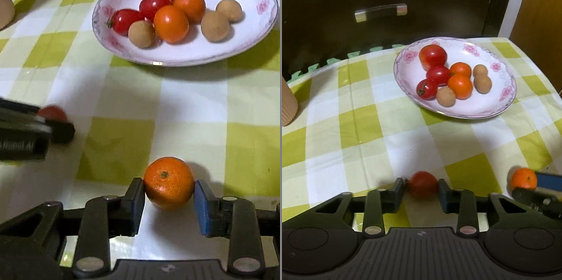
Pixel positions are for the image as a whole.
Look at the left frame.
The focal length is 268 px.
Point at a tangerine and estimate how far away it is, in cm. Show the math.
Position in the image: (169, 187)
Edge pixels: (158, 158), (179, 207)
Span in pixels = √((179 - 158)² + (207 - 158)²) = 53 px
Physical span ≈ 2.9 cm
Depth = focal length × physical span / span in pixels = 268 × 2.9 / 53 = 14.7 cm
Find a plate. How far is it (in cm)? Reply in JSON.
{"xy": [267, 18], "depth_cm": 21.8}
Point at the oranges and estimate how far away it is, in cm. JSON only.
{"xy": [171, 24], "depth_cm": 22.6}
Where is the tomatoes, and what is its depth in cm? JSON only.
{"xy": [154, 5], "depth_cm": 24.6}
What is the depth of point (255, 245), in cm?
6.6
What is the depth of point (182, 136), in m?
0.204
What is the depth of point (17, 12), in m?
0.338
